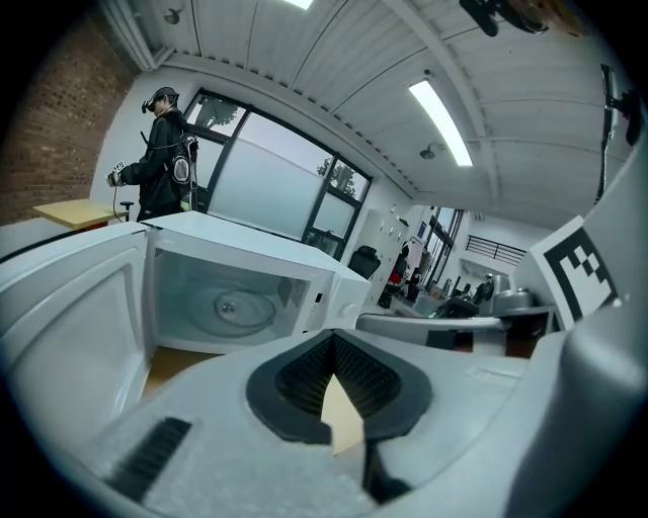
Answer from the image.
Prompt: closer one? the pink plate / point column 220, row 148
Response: Pink plate not visible

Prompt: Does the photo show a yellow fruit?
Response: No

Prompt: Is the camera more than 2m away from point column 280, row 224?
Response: Yes

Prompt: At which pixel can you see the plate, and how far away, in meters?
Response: column 244, row 308, 0.40m

